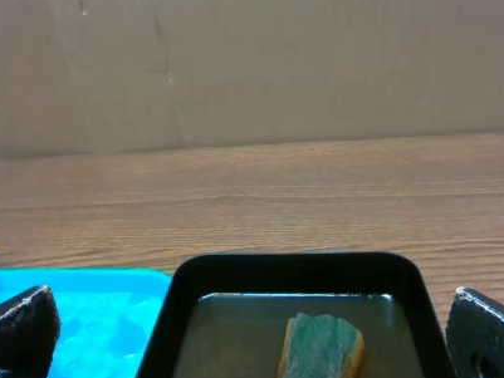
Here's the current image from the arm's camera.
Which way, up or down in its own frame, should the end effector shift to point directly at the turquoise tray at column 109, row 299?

down

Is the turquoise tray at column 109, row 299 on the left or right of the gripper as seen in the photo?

left

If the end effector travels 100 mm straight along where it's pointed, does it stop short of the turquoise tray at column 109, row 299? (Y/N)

Y

